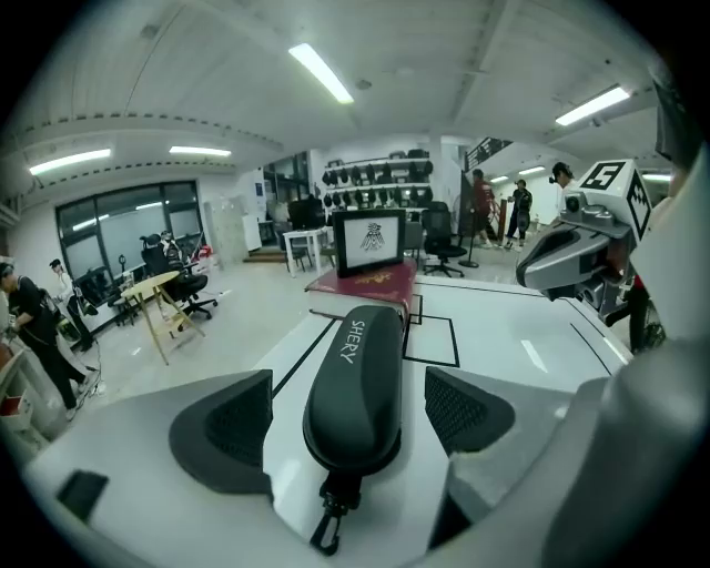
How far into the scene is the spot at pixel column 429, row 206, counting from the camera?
approximately 2.41 meters
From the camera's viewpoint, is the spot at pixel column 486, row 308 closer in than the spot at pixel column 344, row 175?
yes
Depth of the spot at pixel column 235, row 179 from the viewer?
approximately 3.92 meters
